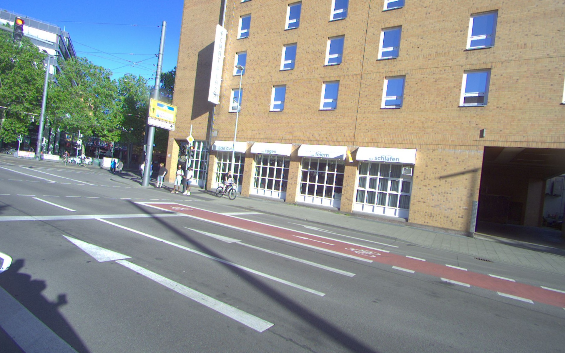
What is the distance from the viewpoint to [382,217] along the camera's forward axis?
16340 mm

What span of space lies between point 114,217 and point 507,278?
410 inches

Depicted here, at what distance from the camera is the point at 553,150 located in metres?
13.6

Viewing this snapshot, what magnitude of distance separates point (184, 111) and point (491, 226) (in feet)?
83.2

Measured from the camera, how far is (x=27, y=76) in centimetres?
4647

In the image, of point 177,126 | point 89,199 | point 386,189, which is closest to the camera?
point 89,199

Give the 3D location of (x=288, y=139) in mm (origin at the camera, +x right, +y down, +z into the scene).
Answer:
(320, -2951, 19691)

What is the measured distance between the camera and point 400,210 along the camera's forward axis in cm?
1604

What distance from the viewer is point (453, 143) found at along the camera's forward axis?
578 inches

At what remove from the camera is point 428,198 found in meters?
15.1

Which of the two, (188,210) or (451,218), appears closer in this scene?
(188,210)

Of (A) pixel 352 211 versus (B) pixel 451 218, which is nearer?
(B) pixel 451 218

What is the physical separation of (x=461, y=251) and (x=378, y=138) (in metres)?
7.82

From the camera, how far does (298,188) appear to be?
63.4 feet

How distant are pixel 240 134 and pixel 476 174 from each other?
597 inches

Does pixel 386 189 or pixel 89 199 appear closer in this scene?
pixel 89 199

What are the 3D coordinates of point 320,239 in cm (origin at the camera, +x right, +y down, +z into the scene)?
(116, 168, 913)

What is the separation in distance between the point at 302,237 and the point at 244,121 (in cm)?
1451

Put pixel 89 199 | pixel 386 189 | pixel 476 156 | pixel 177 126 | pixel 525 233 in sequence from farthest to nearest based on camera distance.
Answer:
pixel 177 126 > pixel 525 233 > pixel 386 189 > pixel 476 156 > pixel 89 199

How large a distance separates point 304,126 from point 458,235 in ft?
34.9

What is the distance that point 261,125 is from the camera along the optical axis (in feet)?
68.5

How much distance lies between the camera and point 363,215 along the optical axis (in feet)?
55.1

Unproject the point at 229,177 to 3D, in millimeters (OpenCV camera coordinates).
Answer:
(-3561, -439, 18916)
